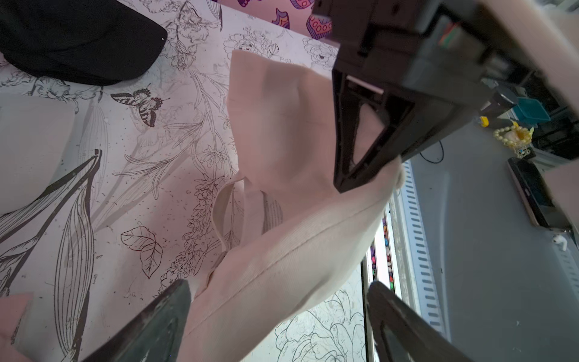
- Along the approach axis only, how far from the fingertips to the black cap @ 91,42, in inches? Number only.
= 12
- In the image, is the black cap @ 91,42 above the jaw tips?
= yes
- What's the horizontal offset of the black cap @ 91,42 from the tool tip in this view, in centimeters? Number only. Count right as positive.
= -30
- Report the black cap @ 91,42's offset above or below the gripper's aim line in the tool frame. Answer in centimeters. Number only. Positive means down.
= -12
